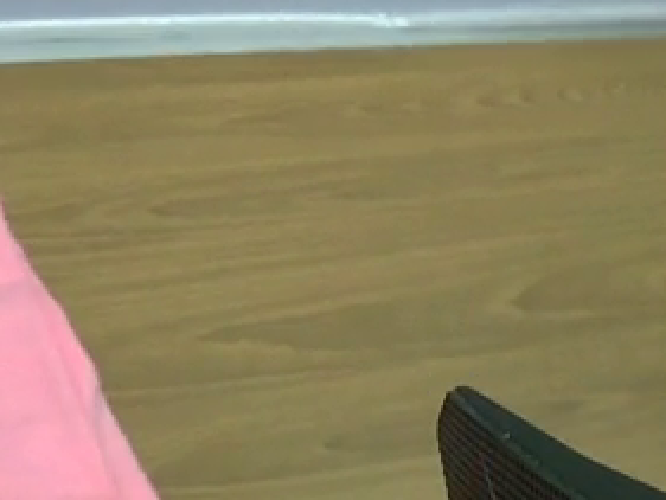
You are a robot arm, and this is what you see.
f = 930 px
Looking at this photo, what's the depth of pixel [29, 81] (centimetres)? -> 58.7 centimetres.
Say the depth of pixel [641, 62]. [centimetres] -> 75.5 centimetres.
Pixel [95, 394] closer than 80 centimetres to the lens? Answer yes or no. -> Yes.
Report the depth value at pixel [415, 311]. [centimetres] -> 54.0 centimetres.
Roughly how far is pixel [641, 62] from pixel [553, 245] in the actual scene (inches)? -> 9.1 inches.
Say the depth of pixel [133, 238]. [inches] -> 20.6 inches.
